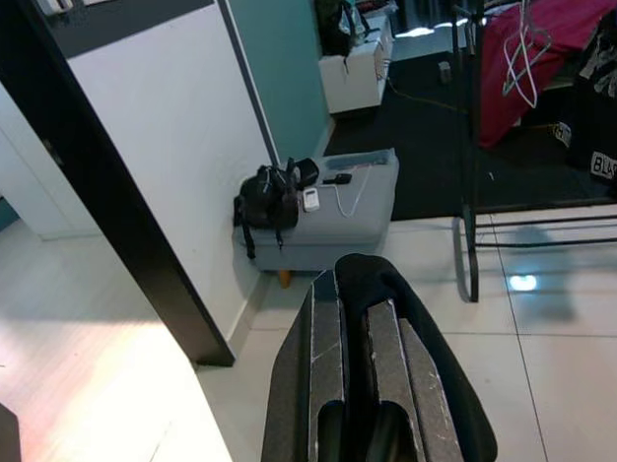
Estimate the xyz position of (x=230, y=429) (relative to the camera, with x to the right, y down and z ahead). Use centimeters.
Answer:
(-21.0, 53.0, 106.2)

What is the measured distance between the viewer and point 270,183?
1221 mm

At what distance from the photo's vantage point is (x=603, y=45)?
98.0 cm

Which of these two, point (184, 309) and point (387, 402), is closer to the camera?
point (387, 402)

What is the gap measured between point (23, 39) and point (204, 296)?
71.5 cm

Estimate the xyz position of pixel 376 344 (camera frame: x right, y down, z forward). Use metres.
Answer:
(0.012, 0.021, 0.072)

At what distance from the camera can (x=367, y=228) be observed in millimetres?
1132

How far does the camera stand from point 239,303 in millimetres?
1299

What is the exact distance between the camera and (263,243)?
1.240m

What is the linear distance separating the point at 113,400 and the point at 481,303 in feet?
3.789

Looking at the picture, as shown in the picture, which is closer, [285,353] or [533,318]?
[285,353]

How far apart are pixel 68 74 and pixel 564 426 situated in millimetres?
1325

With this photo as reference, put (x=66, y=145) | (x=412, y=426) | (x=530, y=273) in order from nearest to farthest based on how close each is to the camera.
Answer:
(x=412, y=426) → (x=66, y=145) → (x=530, y=273)

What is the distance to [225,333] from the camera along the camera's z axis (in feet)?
3.970

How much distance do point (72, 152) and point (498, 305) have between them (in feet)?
3.944

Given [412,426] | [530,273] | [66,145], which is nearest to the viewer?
[412,426]

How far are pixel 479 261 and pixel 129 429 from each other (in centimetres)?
118.7

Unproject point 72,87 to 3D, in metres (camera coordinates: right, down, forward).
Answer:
(-0.491, -0.299, 0.828)

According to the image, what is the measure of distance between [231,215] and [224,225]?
51 mm

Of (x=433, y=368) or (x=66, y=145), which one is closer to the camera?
(x=433, y=368)

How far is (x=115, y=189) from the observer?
0.939m

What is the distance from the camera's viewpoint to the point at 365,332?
7.4cm

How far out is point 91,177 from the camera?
93.1 cm
